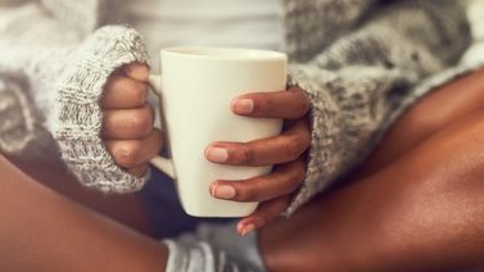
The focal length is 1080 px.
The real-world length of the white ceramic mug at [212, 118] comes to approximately 11.2 centimeters.
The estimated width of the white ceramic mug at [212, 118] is 7.9 centimeters.
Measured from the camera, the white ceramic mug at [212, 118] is 70.1 centimeters away.
